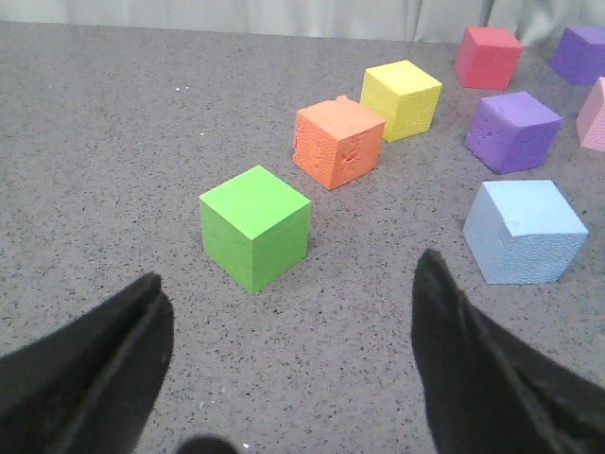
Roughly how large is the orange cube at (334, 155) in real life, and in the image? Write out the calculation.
Real size ≈ 9.4 cm
Edge pixels: (328, 188), (345, 97)
Size in pixels = sqrt((345 - 328)^2 + (188 - 97)^2) = 93 px
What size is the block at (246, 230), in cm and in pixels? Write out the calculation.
Real size ≈ 8.7 cm
Edge pixels: (211, 256), (298, 193)
Size in pixels = sqrt((298 - 211)^2 + (256 - 193)^2) = 107 px
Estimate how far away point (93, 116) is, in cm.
52.3
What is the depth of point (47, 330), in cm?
32.4
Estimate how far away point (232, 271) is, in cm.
36.1
